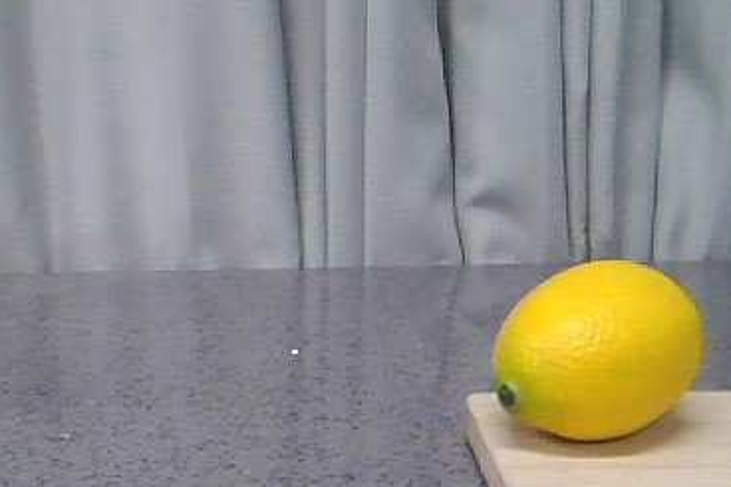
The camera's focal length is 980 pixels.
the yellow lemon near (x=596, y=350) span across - 7.7 centimetres
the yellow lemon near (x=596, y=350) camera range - 35.0 centimetres
